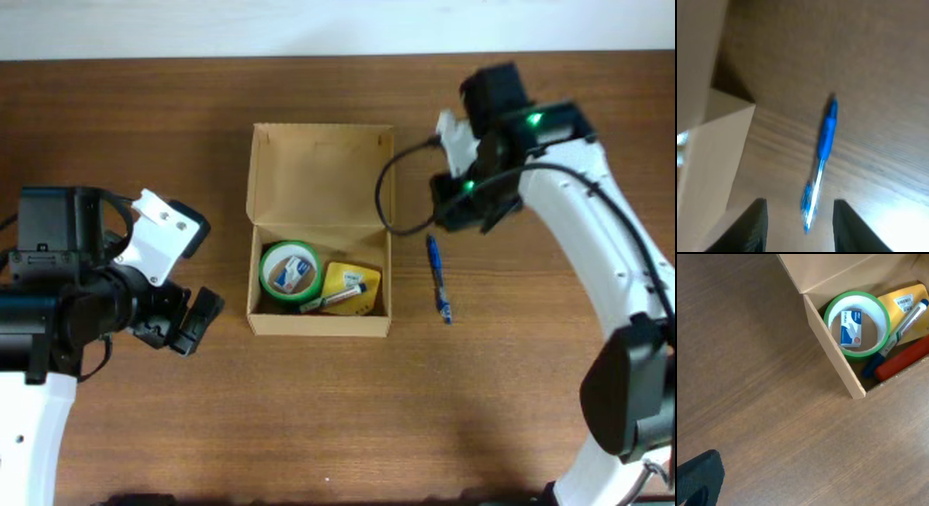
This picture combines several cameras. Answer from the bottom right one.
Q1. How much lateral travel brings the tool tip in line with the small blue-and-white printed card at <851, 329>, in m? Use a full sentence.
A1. The left/right displacement of the small blue-and-white printed card at <851, 329> relative to the tool tip is 0.023 meters right.

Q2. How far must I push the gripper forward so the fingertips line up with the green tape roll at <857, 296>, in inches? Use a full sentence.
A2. In the pointing direction, the distance still to close between the jaws and the green tape roll at <857, 296> is 10.0 inches.

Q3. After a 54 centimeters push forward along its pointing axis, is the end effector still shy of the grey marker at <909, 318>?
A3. no

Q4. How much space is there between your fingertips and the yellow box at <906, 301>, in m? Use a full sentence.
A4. From the end effector fingertips to the yellow box at <906, 301> it is 0.306 meters.

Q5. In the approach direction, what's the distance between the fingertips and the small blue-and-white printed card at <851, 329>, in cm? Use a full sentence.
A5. The along-axis distance from the fingertips to the small blue-and-white printed card at <851, 329> works out to 26.0 centimeters.

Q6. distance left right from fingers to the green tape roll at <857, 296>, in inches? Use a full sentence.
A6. I need to move sideways to line up with the green tape roll at <857, 296>, and the move is 1.1 inches right.

